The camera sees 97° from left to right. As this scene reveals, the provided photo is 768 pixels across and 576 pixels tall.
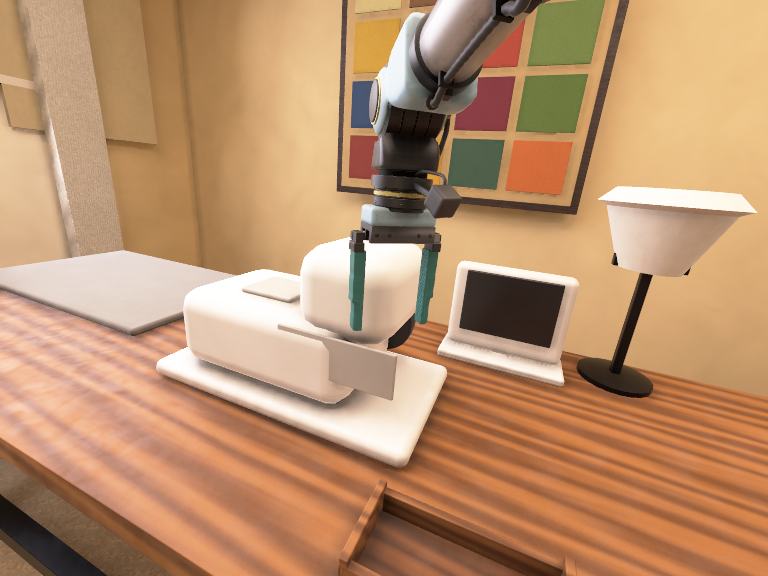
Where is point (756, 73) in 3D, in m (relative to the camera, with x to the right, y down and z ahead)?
(1.442, -0.830, 1.302)

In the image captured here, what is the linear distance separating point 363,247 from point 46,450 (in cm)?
58.3

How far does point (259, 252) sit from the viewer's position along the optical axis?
2.498 meters

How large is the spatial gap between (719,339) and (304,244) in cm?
230.4

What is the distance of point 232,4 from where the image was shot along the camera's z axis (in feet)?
6.798

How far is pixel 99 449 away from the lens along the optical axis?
51.8 cm

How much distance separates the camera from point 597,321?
1740 mm

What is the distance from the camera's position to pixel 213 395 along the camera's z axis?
0.660 metres

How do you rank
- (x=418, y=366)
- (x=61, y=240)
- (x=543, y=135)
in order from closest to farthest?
(x=418, y=366), (x=543, y=135), (x=61, y=240)

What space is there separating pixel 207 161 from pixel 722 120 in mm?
2900

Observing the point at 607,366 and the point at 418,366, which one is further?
the point at 607,366

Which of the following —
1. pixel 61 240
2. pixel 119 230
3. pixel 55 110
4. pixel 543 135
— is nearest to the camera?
pixel 543 135

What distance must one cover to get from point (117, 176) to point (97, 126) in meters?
0.337

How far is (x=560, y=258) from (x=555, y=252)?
40 millimetres

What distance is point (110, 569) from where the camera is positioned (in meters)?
1.031

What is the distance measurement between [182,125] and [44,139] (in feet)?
2.790

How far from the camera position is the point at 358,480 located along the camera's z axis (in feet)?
1.639

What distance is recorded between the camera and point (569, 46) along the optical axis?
1.415m

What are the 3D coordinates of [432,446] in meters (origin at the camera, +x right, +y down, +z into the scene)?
(0.083, 0.271, 0.575)

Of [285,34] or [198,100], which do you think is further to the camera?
[198,100]

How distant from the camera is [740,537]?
45.9 centimetres

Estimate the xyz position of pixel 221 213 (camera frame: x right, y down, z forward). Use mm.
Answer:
(-1229, -563, 2544)

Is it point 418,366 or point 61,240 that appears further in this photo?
point 61,240
